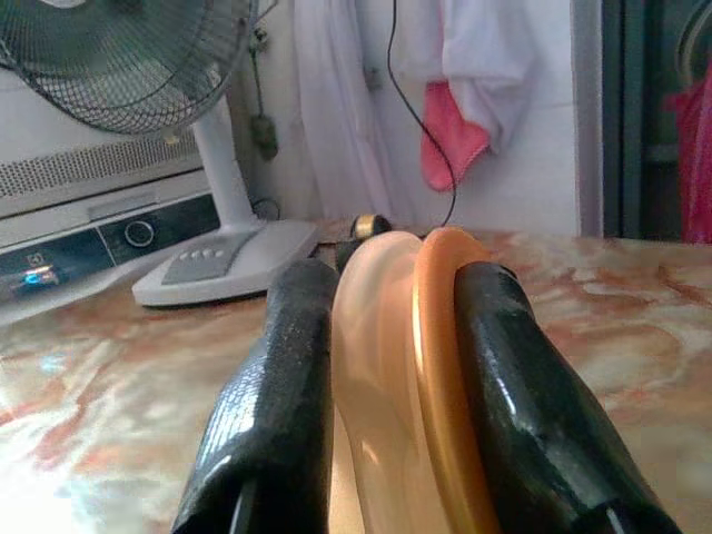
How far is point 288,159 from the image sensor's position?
1.03m

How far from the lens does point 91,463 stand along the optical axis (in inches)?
13.17

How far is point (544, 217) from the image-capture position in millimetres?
719

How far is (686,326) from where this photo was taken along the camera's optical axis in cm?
33.5

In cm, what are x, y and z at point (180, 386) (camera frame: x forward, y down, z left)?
(41.2, 11.2, 16.4)

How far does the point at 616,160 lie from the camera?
0.70 m

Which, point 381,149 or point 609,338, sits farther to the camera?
point 381,149

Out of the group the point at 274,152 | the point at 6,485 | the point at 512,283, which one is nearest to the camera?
the point at 512,283

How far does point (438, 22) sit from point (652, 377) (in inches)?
22.96

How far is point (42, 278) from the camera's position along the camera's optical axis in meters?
0.82

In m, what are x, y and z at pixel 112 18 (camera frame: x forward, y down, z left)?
(0.579, -0.318, 0.319)

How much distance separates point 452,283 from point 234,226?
668 millimetres

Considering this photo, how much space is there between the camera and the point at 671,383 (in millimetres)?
279

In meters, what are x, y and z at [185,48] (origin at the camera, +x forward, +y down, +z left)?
(0.567, -0.273, 0.220)

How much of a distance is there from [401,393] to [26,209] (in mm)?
951

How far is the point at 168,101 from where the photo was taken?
1.894 ft

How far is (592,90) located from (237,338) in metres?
0.61

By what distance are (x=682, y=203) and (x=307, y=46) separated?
669mm

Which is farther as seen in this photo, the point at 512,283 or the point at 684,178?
the point at 684,178

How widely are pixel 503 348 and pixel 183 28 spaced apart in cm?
63.7

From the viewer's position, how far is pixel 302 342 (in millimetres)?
71

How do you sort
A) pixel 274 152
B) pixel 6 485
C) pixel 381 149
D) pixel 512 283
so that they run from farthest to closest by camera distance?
pixel 274 152, pixel 381 149, pixel 6 485, pixel 512 283

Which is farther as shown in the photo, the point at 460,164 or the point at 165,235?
the point at 165,235
